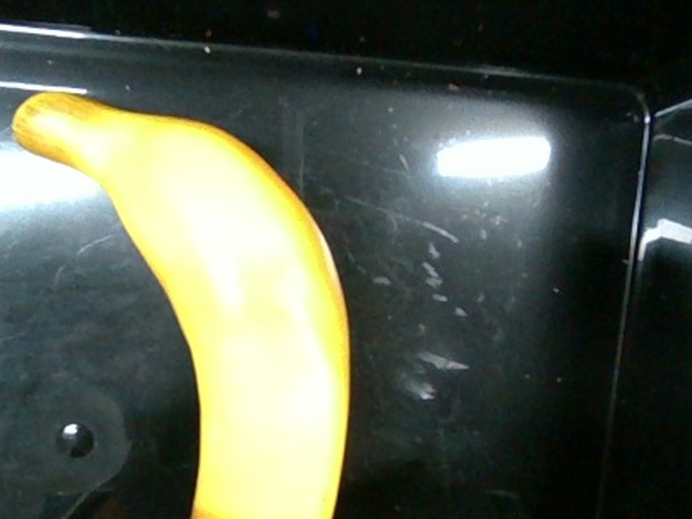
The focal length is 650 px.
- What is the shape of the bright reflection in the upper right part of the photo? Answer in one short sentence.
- It is roughly a rectangle with rounded ends.
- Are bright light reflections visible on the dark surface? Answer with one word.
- Yes
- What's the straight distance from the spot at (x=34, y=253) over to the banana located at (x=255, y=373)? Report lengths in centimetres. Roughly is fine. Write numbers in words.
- Eight centimetres.
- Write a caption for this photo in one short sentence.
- A yellow banana lies on a shiny, scuffed black surface.
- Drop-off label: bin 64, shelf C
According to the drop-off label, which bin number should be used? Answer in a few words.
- Bin 64
